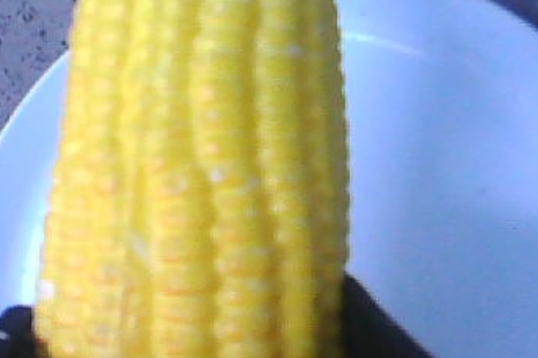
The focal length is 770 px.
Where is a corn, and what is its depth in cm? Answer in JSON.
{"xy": [189, 311], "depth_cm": 9.1}
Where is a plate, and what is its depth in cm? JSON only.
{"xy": [516, 209], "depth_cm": 16.6}
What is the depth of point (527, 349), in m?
0.162
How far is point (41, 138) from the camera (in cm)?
22.1
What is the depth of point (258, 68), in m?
0.103
